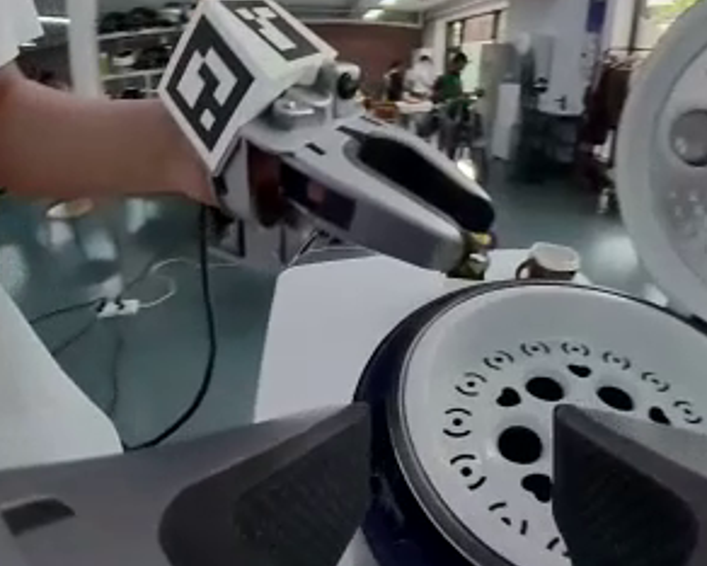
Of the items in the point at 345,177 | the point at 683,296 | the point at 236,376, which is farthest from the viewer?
the point at 236,376

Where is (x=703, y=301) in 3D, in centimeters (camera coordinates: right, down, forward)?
(25.6, 2.3, 19.5)

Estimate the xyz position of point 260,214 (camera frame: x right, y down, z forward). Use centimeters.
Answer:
(-5.3, -3.7, 20.9)

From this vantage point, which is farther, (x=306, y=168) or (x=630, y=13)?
(x=630, y=13)

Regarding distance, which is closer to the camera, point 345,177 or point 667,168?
point 345,177

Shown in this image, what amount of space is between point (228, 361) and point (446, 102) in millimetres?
3017

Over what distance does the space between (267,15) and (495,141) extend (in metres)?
4.887

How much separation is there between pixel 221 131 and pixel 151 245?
290.6 centimetres

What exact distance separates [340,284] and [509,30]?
5608 millimetres

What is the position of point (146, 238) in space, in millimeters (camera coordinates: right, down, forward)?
(-1605, -303, 2808)

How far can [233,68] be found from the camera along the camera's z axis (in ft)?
0.541

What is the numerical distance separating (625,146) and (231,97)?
296 millimetres

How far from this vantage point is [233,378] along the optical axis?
1.706 meters

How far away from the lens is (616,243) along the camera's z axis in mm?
2349

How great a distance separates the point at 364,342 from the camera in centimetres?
56.0

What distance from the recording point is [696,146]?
18.1 centimetres

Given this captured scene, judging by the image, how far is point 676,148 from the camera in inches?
7.76

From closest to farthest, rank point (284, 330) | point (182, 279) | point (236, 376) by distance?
point (284, 330) → point (236, 376) → point (182, 279)

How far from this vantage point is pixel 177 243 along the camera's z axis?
8.897 feet

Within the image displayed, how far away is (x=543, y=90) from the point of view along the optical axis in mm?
3076

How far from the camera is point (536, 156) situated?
12.218 feet

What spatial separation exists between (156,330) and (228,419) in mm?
747
